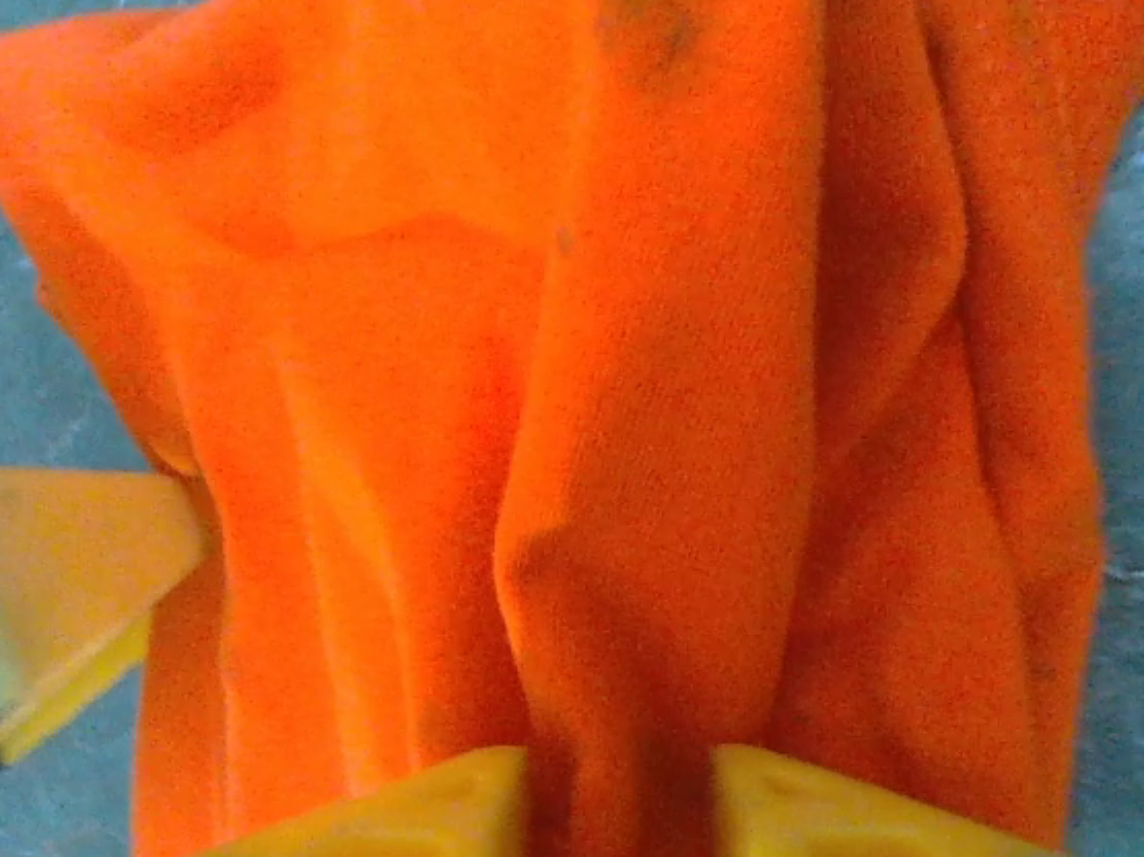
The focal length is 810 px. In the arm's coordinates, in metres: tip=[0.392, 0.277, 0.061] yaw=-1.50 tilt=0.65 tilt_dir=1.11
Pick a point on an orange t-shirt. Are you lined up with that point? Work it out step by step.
Orange t-shirt: pixel (631, 404)
Spot straight below the gripper: (621, 782)
Error right in the picture ≈ 0.001 m
Error up in the picture ≈ 0.044 m
Picture right, in the arm's axes = (cos(yaw), sin(yaw)) = (cos(-1.50), sin(-1.50)) = (0.071, -0.997)
Picture up, in the arm's axes = (-sin(yaw), cos(yaw)) = (0.997, 0.071)
Move = error right × picture right + error up × picture up = 0.001 × (0.071, -0.997) + 0.044 × (0.997, 0.071) = (0.044, 0.002) m
Target = tip + move = (0.392, 0.277) + (0.044, 0.002) = (0.436, 0.279) m
Length of the move = √(0.044² + 0.002²) = 0.044 m
Lined up (within 0.02 m)? 0.044 ≥ 0.02, so no
